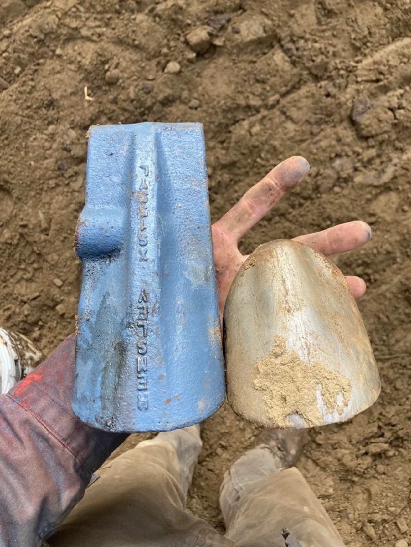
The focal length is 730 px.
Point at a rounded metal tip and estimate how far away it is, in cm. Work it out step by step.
Pixel: (296, 341)
Endpoints: (272, 241), (318, 425)
Span in pixels = sqrt((318 - 272)^2 + (425 - 241)^2) = 190 px
Real span ≈ 16.0 cm
Distance = focal length * real span / span in pixels = 730 * 16.0 / 190 = 61.5 cm
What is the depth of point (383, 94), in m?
0.893
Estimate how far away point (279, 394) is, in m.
0.598
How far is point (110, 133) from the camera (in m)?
0.656
